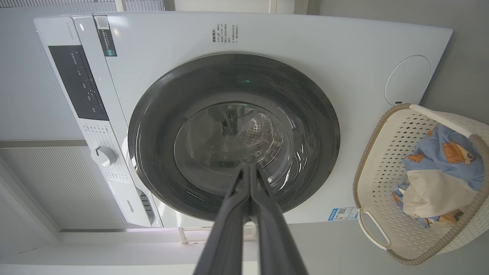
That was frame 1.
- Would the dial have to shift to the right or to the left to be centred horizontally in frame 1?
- Right
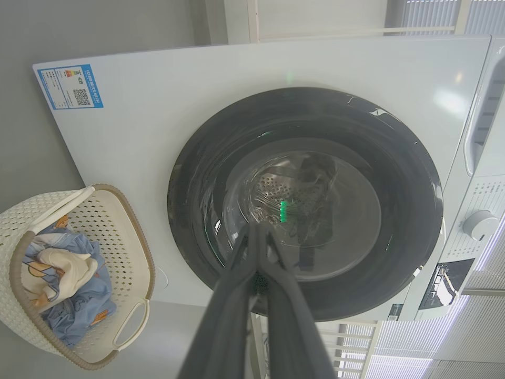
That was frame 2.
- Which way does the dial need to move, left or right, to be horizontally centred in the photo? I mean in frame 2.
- Left
